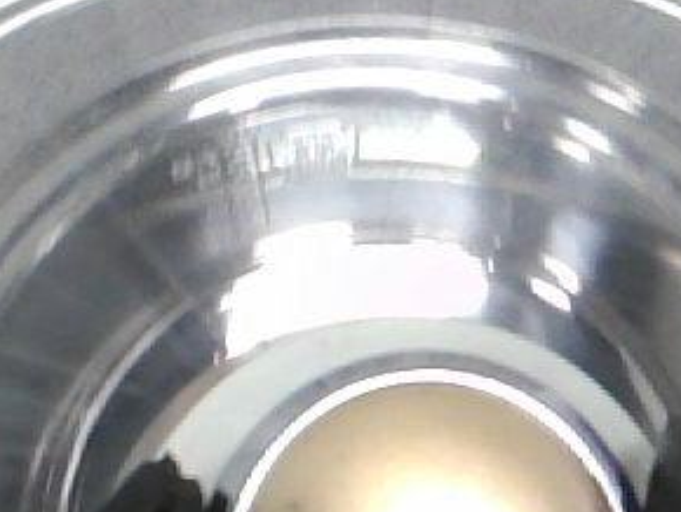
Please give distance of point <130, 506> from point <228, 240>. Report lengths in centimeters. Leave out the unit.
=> 14.3
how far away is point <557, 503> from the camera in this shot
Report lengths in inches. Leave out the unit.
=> 4.3
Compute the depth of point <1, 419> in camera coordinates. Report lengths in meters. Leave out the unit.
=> 0.255
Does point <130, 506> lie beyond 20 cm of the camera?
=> No
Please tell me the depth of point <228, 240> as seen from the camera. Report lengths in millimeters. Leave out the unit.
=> 247
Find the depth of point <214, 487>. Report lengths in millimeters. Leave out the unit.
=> 116
